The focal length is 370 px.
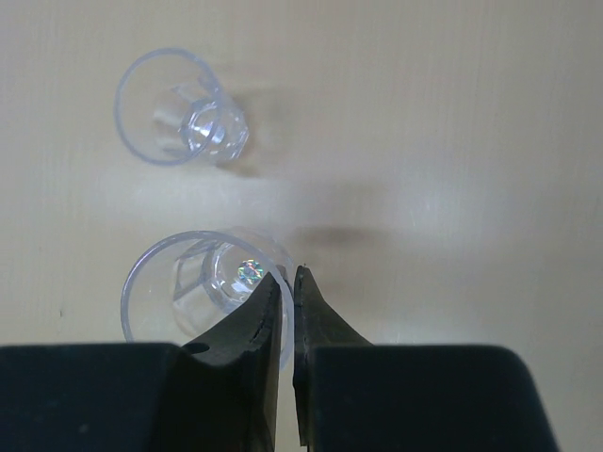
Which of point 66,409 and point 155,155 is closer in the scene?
point 66,409

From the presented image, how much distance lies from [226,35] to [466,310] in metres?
0.255

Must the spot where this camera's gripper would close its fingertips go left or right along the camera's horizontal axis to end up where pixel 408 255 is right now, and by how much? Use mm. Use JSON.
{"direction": "right", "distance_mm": 76}

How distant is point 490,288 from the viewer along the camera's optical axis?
244 millimetres

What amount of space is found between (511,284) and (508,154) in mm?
84

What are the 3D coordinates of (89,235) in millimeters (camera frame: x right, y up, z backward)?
(-170, -6, -295)

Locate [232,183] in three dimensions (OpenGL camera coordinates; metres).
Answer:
(-0.052, 0.033, -0.272)

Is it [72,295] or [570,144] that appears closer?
[570,144]

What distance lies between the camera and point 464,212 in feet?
0.802

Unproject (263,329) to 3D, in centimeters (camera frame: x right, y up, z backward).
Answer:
(-0.9, -2.3, -8.6)

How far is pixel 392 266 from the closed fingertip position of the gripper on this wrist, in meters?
0.125

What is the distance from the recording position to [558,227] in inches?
9.24

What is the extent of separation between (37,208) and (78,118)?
8.3cm

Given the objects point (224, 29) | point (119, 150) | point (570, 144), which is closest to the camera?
point (570, 144)

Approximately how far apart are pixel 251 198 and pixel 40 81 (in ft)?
0.655

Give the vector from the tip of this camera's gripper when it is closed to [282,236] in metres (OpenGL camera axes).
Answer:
(-0.010, 0.013, -0.118)

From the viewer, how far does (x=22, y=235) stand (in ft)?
1.006

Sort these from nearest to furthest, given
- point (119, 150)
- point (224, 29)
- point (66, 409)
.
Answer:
1. point (66, 409)
2. point (224, 29)
3. point (119, 150)

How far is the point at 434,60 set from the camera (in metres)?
0.243

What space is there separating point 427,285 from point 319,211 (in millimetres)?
89

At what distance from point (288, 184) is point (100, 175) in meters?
0.152

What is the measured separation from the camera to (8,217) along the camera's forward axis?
0.308m

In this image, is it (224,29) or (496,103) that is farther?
(224,29)

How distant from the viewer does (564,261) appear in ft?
0.772

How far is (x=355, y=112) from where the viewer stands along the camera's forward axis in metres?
0.254

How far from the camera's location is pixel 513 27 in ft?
0.765

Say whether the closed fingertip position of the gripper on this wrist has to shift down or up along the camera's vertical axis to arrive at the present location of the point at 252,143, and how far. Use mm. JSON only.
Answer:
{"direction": "up", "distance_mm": 80}
